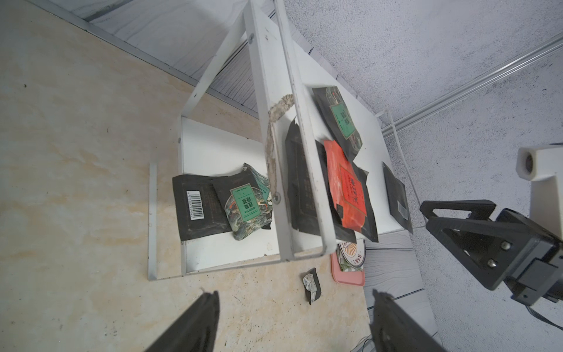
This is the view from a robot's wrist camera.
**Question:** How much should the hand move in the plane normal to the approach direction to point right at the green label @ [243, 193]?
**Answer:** 6.8 centimeters left / 5.5 centimeters down

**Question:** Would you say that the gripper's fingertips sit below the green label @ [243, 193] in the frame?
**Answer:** yes

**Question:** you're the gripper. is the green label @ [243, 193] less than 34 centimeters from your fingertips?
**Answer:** yes

